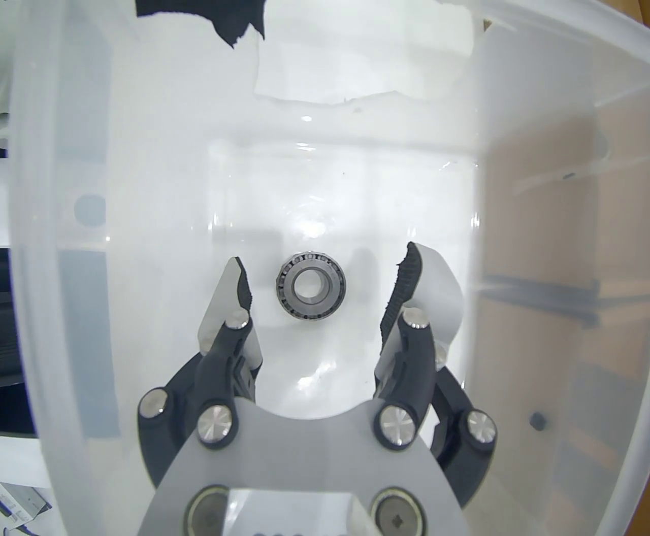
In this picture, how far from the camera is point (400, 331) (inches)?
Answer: 3.1in
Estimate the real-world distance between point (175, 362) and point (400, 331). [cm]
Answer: 13.1cm
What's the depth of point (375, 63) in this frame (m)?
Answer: 0.142m
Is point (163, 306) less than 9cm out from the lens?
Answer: Nope
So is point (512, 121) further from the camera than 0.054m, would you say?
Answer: Yep
